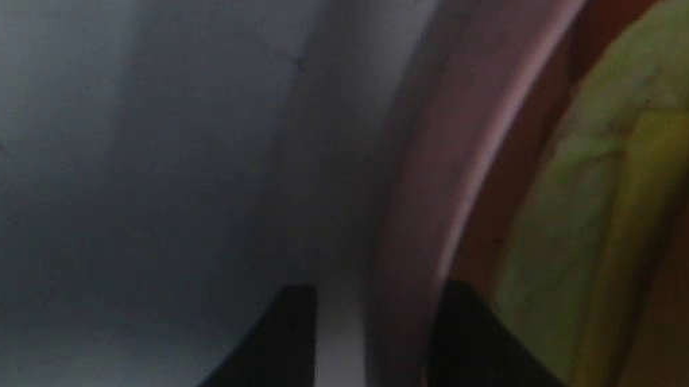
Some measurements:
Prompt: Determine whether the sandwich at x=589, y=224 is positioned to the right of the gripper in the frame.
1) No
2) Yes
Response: 2)

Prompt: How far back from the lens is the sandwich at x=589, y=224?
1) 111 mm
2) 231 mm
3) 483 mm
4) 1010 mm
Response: 1)

